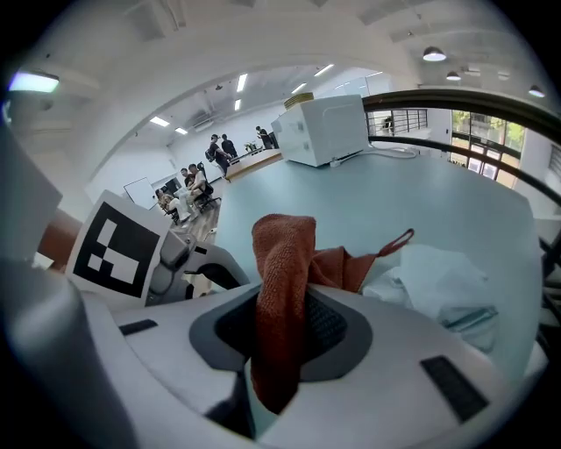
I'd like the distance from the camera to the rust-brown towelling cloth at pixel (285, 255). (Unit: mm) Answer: 101 millimeters
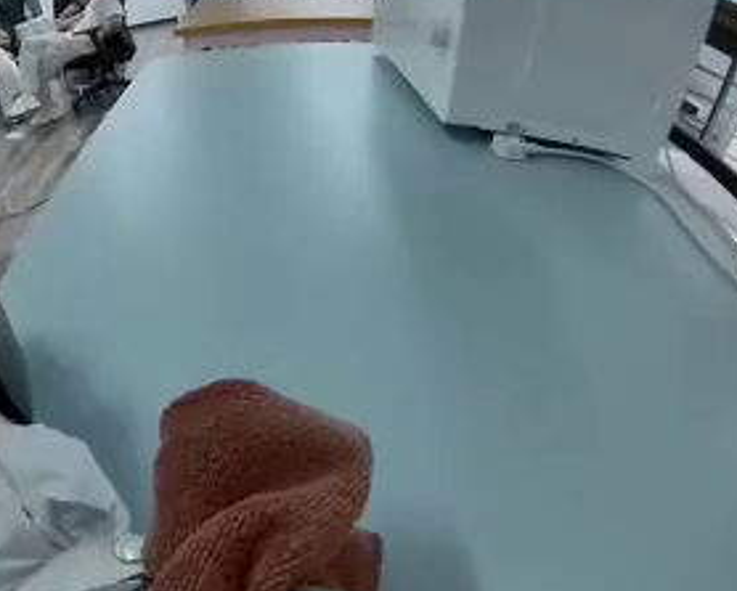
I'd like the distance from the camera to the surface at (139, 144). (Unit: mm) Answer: 416 millimeters
